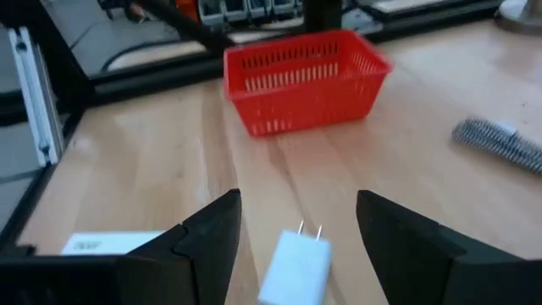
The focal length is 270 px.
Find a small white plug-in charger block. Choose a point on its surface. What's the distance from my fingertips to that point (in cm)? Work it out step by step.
Where the fingertips would meet: at (299, 200), depth ≈ 10.9 cm
Small white plug-in charger block: at (295, 263), depth ≈ 17.1 cm
Ahead = object depth - fingertip depth = 17.1 - 10.9 = 6.2 cm
Right of the fingertips ≈ 0.4 cm
Down from the fingertips ≈ 5.0 cm
Distance = √(ahead² + right² + down²) = √(6.2² + 0.4² + 5.0²) = 8.0 cm
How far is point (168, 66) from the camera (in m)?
0.402
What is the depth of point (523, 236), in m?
0.173
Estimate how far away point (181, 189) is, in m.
0.238
